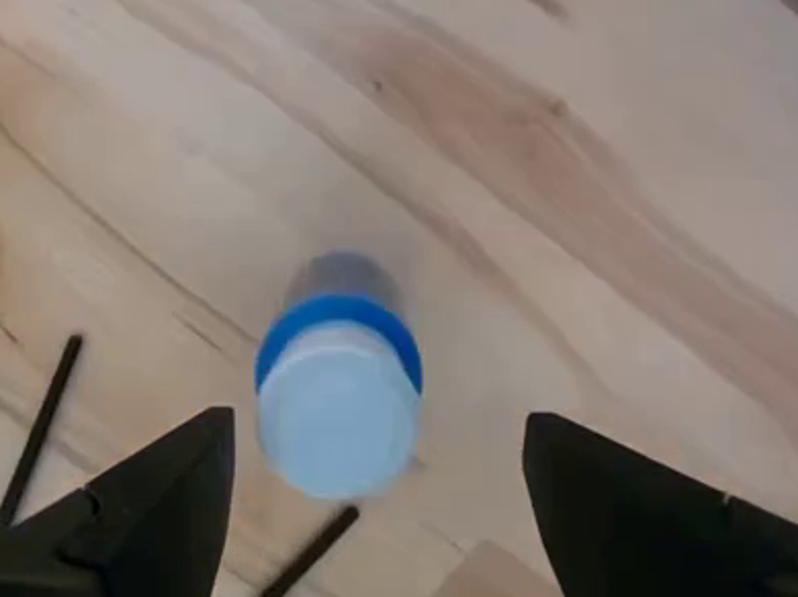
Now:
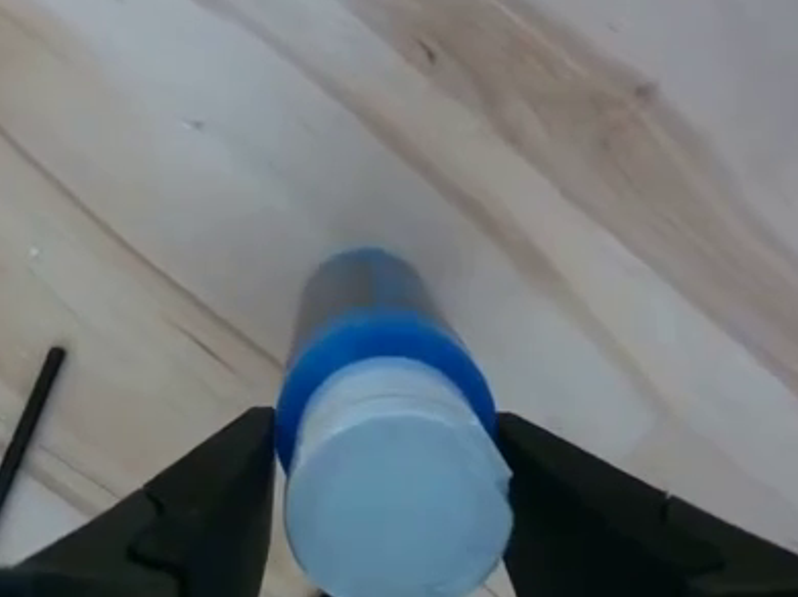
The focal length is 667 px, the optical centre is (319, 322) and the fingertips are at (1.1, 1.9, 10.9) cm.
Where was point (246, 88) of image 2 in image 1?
[231, 119]
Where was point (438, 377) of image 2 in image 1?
[377, 334]
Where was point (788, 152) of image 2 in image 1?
[680, 155]
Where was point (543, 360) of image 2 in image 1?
[493, 344]
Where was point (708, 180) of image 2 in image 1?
[615, 180]
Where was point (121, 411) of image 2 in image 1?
[130, 391]
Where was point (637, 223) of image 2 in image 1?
[559, 219]
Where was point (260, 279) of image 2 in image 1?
[250, 279]
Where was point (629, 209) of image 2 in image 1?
[551, 207]
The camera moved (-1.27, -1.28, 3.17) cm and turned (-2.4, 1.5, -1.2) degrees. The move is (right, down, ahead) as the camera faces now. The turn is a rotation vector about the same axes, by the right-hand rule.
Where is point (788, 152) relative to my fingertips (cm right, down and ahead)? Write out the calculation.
Match in image 1: (680, 155)
Lens distortion: small
With the camera's turn undone = (680, 155) rotated by (2.4, -1.5, 1.2) degrees = (665, 135)
Disparity in x = 665 − 788 = -123 px
Pixels from centre = 665 − 319 = 346 px
Depth = (focal length × move right − pixels from centre × move ahead) / disparity = (667 × (-1.27) − 346 × 3.17) / (-123) = (-847.09 − 1096.82) / (-123) = -1943.91 / (-123) = 15.8 cm
Right of the camera = (x − centre x) × depth / focal length = (788 − 319) × 15.8 / 667 = 11.1 cm
Down from the camera = (y − centre y) × depth / focal length = (152 − 322) × 15.8 / 667 = -4.0 cm
From the fingertips = (right, down, depth) − fingertips = (11.1, -4.0, 15.8) − (1.1, 1.9, 10.9) = (10.0, -5.9, 4.9) cm
Between the fingers? no
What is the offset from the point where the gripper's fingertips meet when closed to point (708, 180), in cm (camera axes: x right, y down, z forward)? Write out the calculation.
Match in image 1: (615, 180)
Lens distortion: small
With the camera's turn undone = (615, 180) rotated by (2.4, -1.5, 1.2) degrees = (600, 158)
Disparity in x = 600 − 708 = -108 px
Pixels from centre = 600 − 319 = 281 px
Depth = (focal length × move right − pixels from centre × move ahead) / disparity = (667 × (-1.27) − 281 × 3.17) / (-108) = (-847.09 − 890.77) / (-108) = -1737.86 / (-108) = 16.1 cm
Right of the camera = (x − centre x) × depth / focal length = (708 − 319) × 16.1 / 667 = 9.4 cm
Down from the camera = (y − centre y) × depth / focal length = (180 − 322) × 16.1 / 667 = -3.4 cm
From the fingertips = (right, down, depth) − fingertips = (9.4, -3.4, 16.1) − (1.1, 1.9, 10.9) = (8.3, -5.3, 5.2) cm
Between the fingers? no
